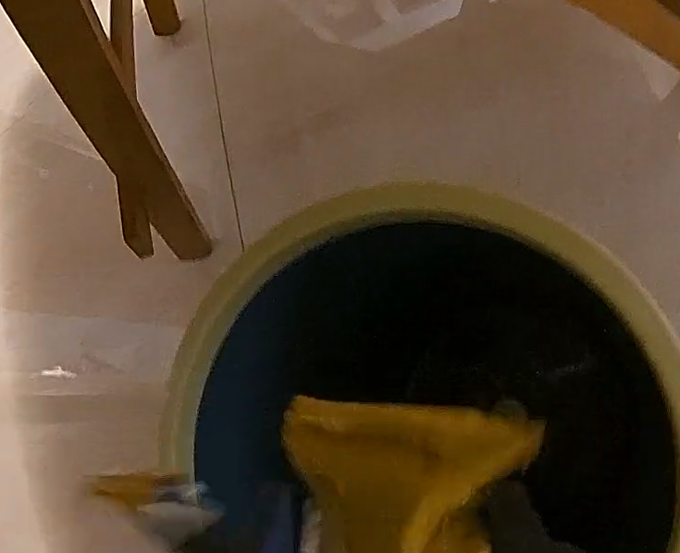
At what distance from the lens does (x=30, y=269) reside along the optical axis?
0.76 metres

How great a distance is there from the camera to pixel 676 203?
382 mm

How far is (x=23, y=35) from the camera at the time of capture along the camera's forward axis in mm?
222

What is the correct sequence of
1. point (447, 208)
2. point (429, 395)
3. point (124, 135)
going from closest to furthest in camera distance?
1. point (447, 208)
2. point (124, 135)
3. point (429, 395)

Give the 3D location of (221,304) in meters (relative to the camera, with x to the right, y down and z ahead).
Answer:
(-0.054, 0.012, 0.252)

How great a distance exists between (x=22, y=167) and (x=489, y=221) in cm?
86.0

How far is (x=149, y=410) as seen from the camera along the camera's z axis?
1.983 ft

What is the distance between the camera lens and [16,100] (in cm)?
88.3

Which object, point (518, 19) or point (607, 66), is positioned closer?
point (607, 66)

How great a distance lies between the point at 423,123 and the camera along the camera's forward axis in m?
0.50

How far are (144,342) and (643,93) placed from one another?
1.861 ft

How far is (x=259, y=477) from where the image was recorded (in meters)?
0.29

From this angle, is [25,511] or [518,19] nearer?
[518,19]

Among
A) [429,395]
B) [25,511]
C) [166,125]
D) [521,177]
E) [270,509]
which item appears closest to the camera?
[270,509]

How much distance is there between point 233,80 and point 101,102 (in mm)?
342

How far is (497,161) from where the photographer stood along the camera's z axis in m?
0.46

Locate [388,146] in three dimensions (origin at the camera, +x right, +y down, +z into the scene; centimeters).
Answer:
(4.2, -11.9, 50.8)

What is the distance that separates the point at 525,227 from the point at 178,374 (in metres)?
0.17

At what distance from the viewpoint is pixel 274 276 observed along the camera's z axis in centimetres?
24.7

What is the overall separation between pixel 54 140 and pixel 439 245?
0.75 m

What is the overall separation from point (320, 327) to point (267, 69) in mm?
386

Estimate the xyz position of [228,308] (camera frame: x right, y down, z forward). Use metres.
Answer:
(-0.050, 0.014, 0.252)

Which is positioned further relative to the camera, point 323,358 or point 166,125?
point 166,125
